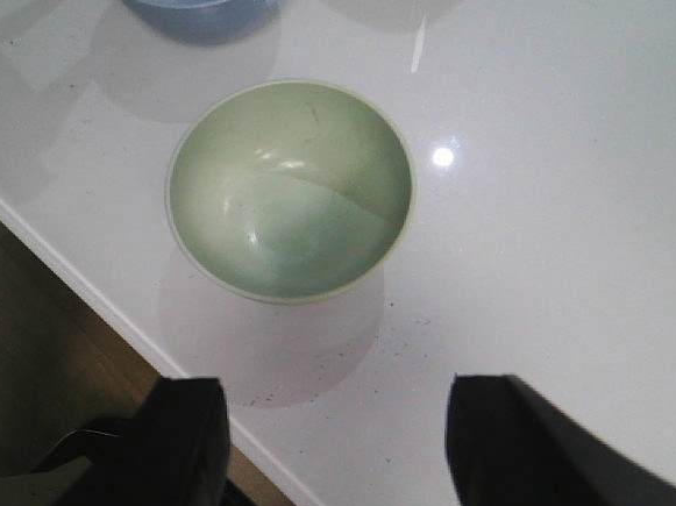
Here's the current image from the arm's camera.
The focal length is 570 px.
1. Would you say the green bowl is wider than 20 cm? Format: JSON
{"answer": false}
